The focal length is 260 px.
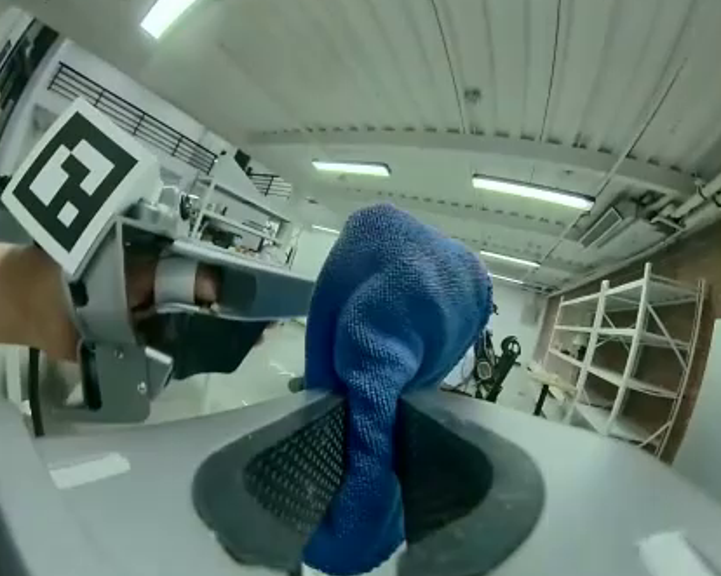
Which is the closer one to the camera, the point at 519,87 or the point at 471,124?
the point at 519,87

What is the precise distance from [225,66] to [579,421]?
17.796 feet

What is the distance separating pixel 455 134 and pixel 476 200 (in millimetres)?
1525

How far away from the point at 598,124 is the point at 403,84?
1.538 meters

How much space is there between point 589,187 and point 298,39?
3.002 m

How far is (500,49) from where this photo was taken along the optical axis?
1.067 metres

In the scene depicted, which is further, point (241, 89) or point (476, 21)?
point (241, 89)

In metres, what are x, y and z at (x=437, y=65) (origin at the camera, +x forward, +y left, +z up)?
(1.382, -0.520, 1.528)

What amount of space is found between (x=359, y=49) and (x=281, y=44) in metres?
0.688

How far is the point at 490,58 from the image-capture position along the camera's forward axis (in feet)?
3.806

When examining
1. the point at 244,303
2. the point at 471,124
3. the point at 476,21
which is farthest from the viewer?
the point at 471,124

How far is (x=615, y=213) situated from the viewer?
71.62 inches

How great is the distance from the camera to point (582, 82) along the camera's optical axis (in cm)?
99.9

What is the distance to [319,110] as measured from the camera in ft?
7.934

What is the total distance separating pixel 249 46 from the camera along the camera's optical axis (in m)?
1.615

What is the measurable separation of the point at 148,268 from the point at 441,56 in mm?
2027

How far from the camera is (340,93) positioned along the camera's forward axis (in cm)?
203.5

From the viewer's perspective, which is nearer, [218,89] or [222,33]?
[222,33]

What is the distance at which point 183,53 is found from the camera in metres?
1.782

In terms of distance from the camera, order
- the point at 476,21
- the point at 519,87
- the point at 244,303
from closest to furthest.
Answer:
the point at 244,303 → the point at 476,21 → the point at 519,87

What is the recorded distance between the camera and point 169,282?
11.7 cm

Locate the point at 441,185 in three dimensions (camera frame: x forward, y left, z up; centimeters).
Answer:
(330.4, -110.5, 139.8)

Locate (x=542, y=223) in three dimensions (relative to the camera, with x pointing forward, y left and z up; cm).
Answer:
(314.4, -257.3, 86.2)
